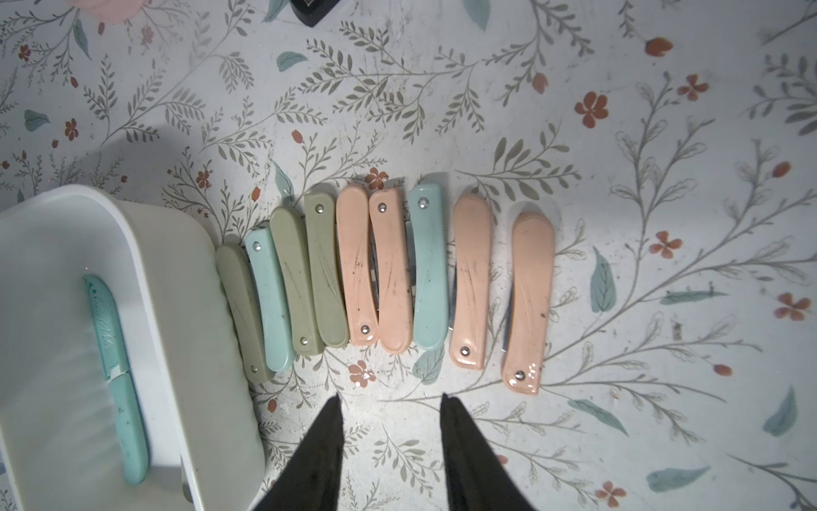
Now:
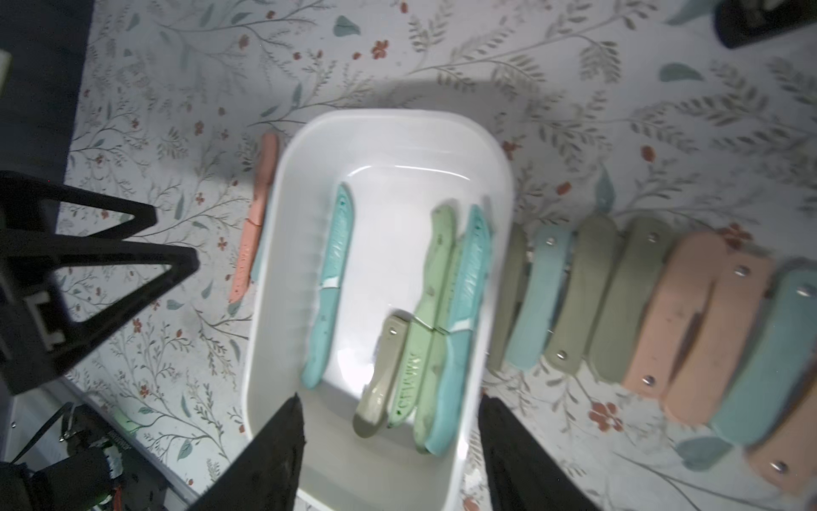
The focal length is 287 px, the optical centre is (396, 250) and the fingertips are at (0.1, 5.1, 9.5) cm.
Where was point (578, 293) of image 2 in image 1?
[290, 282]
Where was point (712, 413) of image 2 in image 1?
[410, 333]
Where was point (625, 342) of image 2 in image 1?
[337, 306]
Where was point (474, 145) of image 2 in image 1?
[96, 208]
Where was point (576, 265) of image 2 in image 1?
[279, 258]
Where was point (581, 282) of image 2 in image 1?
[288, 272]
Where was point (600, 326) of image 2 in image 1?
[316, 302]
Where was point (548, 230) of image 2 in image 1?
[252, 237]
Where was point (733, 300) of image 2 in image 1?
[386, 235]
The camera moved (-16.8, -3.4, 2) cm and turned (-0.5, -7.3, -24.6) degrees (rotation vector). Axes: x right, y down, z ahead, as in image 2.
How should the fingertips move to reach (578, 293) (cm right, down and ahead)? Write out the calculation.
Same point in image 1: (290, 282)
Lens distortion: small
With the camera's turn undone = (290, 282) rotated by (0.5, 7.3, 24.6) degrees = (326, 241)
Disparity in x = 326 − 578 = -252 px
Pixels from centre = 326 − 396 = -70 px
Depth = (focal length × move right − pixels from centre × move ahead) / disparity = (287 × (-16.8) − (-70) × 2) / (-252) = (-4821.6 − (-140)) / (-252) = -4681.6 / (-252) = 18.6 cm
Right of the camera ≈ 11.9 cm
Down from the camera ≈ 2.6 cm
Offset = (right, down, depth) − fingertips = (11.9, 2.6, 18.6) − (0.1, 5.1, 9.5) = (11.8, -2.5, 9.1) cm
Between the fingers? no
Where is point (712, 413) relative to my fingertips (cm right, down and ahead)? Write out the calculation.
Same point in image 1: (410, 333)
Lens distortion: small
With the camera's turn undone = (410, 333) rotated by (0.5, 7.3, 24.6) degrees = (410, 337)
Disparity in x = 410 − 712 = -302 px
Pixels from centre = 410 − 396 = 14 px
Depth = (focal length × move right − pixels from centre × move ahead) / disparity = (287 × (-16.8) − 14 × 2) / (-302) = (-4821.6 − 28) / (-302) = -4849.6 / (-302) = 16.1 cm
Right of the camera ≈ 17.8 cm
Down from the camera ≈ 8.6 cm
Offset = (right, down, depth) − fingertips = (17.8, 8.6, 16.1) − (0.1, 5.1, 9.5) = (17.7, 3.5, 6.6) cm
Between the fingers? no
